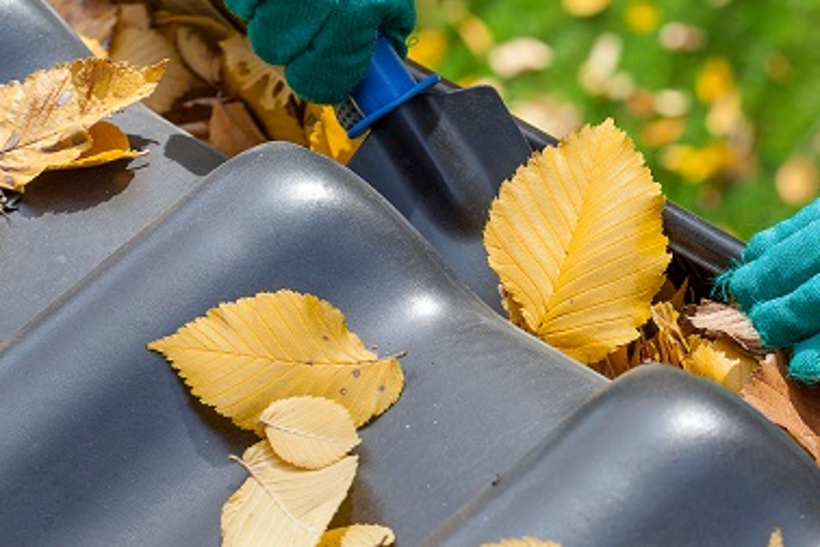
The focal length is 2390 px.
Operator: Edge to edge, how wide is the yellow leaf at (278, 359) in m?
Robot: 0.054 meters.
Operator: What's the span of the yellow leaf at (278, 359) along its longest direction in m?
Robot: 0.099 meters.
